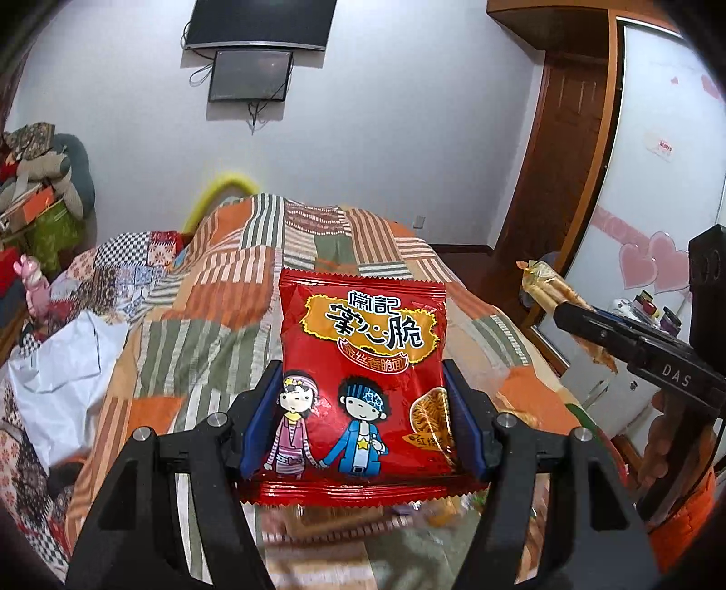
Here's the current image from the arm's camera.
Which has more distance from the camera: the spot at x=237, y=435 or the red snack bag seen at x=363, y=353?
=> red snack bag seen at x=363, y=353
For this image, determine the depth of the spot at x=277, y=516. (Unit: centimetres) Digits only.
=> 17.9
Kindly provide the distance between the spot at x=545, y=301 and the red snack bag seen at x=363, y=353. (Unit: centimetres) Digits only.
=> 13.4
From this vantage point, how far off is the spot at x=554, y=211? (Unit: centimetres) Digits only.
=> 168.6
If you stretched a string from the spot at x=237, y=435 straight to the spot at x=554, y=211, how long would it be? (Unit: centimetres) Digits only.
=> 228.7
